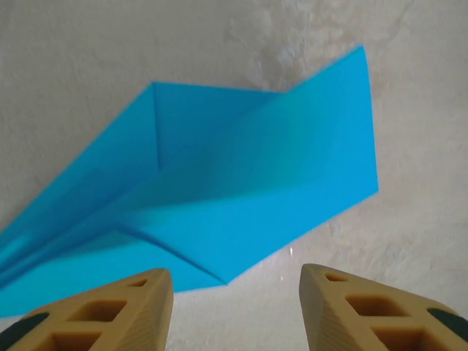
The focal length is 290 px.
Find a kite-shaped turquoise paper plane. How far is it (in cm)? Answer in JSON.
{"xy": [129, 195], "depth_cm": 12.5}
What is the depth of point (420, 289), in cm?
25.1
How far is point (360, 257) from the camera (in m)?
0.210
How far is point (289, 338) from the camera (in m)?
0.198
